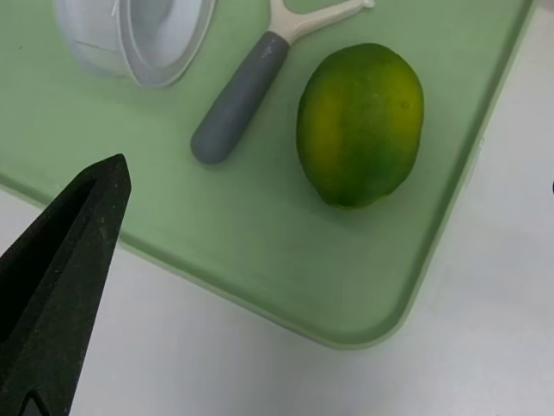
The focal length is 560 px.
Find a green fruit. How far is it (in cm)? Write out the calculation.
Position in the image: (361, 104)
Edges: (360, 45), (360, 208)
Apparent size = 208 - 45 = 163 px
True size ≈ 7.9 cm
Depth = focal length * true size / apparent size = 560 * 7.9 / 163 = 27.1 cm
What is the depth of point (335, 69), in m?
0.271
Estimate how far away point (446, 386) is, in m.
0.295
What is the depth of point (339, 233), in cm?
31.5
